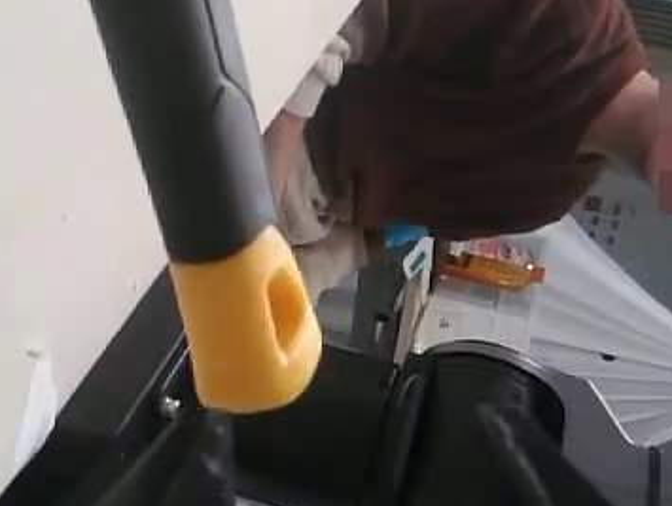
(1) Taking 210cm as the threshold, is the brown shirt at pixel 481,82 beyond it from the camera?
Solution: no
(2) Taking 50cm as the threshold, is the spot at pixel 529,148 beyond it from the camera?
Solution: yes
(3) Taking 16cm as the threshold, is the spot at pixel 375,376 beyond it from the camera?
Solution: yes
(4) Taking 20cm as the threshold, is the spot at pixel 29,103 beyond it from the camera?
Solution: yes
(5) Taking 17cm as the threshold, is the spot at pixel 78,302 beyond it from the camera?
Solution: yes
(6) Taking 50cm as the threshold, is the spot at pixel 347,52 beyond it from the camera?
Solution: yes
